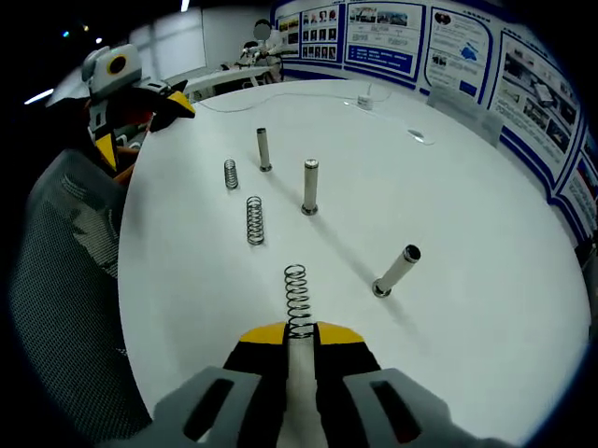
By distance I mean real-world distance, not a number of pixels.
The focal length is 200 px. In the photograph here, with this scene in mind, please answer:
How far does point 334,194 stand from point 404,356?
0.177 metres

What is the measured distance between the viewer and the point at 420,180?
0.247m

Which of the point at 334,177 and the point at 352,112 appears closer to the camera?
the point at 334,177

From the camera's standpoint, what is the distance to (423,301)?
5.52 inches

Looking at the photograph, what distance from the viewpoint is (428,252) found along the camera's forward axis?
17.1 cm

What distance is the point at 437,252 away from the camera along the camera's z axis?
0.561 ft

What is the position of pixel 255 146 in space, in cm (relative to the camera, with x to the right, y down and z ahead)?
(-7.6, -13.9, 29.3)

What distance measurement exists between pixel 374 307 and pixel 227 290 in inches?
4.66

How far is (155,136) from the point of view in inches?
15.14

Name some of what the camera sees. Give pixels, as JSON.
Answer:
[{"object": "grey mesh chair", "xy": [76, 281]}]

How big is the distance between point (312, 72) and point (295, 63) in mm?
587

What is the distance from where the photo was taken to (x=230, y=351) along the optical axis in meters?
0.118

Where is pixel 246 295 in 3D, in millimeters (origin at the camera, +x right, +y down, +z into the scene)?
(-44, 51, 146)

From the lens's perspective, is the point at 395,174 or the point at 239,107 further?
the point at 239,107

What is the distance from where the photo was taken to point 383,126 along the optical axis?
373mm

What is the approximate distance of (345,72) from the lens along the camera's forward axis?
212.1cm

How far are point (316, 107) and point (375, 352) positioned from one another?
1.674 feet

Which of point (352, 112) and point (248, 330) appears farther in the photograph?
point (352, 112)
